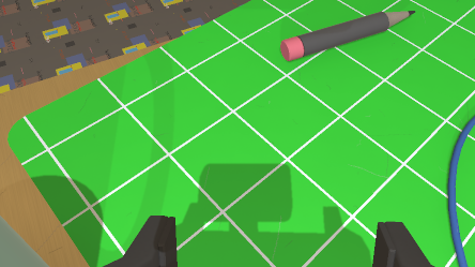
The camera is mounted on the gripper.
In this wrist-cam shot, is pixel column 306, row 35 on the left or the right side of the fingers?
Right

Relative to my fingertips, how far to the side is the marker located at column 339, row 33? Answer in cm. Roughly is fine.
Right 5 centimetres

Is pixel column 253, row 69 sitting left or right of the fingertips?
Left

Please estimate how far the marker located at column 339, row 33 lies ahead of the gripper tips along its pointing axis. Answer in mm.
207 millimetres

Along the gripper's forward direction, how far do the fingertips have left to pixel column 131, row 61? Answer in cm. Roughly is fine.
19 centimetres

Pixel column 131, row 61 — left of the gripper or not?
Yes

